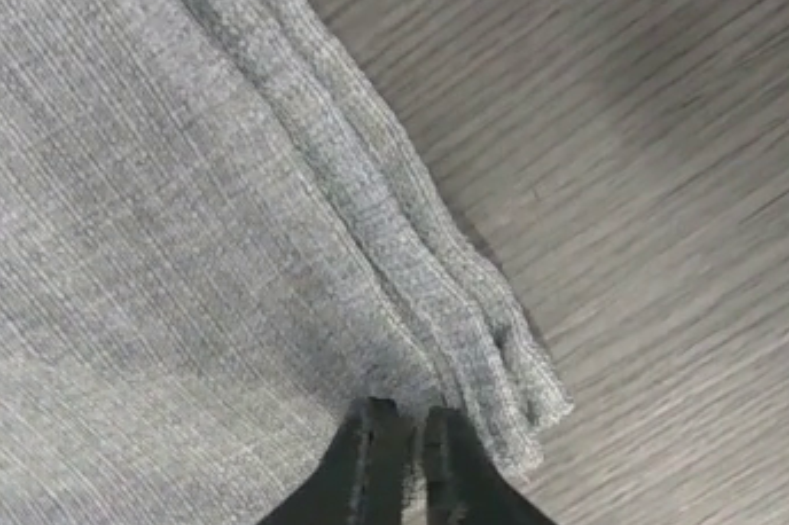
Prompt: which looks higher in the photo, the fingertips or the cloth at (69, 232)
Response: the cloth at (69, 232)

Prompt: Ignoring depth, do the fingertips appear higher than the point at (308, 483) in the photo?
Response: yes

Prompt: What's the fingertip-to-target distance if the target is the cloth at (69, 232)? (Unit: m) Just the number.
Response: 0.061

